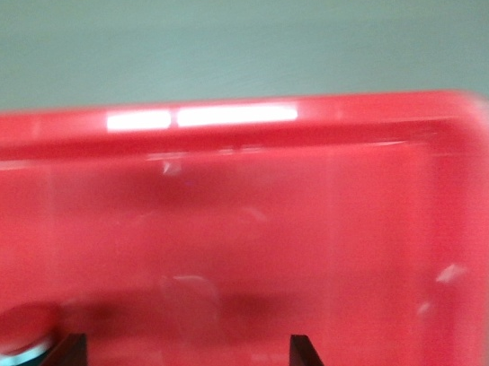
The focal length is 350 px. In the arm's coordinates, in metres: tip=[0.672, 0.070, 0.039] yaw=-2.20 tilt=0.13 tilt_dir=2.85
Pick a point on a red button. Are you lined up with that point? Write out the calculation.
Red button: pixel (12, 328)
Where the gripper would land: (190, 299)
Error right in the picture ~ -0.102 m
Error up in the picture ~ -0.010 m
Picture right, in the arm's axes = (cos(yaw), sin(yaw)) = (cos(-2.20), sin(-2.20)) = (-0.589, -0.808)
Picture up, in the arm's axes = (-sin(yaw), cos(yaw)) = (0.808, -0.589)
Move = error right * picture right + error up * picture up = -0.102 * (-0.589, -0.808) + (-0.010) * (0.808, -0.589) = (0.052, 0.088) m
Target = tip + move = (0.672, 0.070) + (0.052, 0.088) = (0.724, 0.158) m
Distance to move = sqrt(0.052**2 + 0.088**2) = 0.102 m
Lined up (within 0.02 m)? 0.102 >= 0.02, so no
